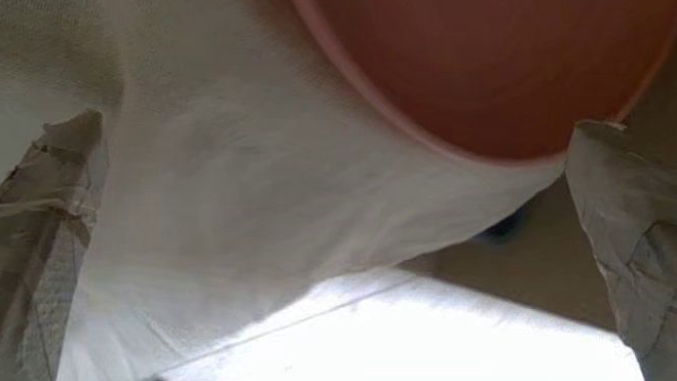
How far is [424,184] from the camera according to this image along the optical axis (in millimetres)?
225

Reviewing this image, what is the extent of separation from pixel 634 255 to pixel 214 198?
123 mm

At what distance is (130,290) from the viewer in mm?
232

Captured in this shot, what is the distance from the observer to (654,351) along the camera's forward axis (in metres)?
0.101

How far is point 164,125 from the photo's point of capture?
0.169 metres

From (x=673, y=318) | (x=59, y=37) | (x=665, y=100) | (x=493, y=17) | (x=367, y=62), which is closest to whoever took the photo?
(x=673, y=318)

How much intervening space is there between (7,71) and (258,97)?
0.061 m

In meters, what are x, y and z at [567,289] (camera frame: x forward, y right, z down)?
(0.294, 0.097, 0.042)

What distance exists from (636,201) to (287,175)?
0.111 m

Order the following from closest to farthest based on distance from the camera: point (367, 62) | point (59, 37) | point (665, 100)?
1. point (59, 37)
2. point (367, 62)
3. point (665, 100)

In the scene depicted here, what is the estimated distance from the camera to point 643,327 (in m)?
0.104

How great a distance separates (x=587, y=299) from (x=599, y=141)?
18.6cm

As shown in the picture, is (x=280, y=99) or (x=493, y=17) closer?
(x=280, y=99)

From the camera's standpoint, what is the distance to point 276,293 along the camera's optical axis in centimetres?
26.6

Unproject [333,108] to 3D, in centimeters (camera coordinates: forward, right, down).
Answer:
(18.3, -0.2, -2.3)

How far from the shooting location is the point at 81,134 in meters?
0.112

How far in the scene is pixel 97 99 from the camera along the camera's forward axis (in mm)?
163

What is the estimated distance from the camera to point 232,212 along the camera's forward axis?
20.7 centimetres

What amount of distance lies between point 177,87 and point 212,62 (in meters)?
0.011

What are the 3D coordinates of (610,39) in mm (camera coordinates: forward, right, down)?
(251, 99, -55)

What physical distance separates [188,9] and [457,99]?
0.308 ft

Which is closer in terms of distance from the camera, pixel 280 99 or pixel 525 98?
pixel 280 99

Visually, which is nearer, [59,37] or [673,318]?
[673,318]
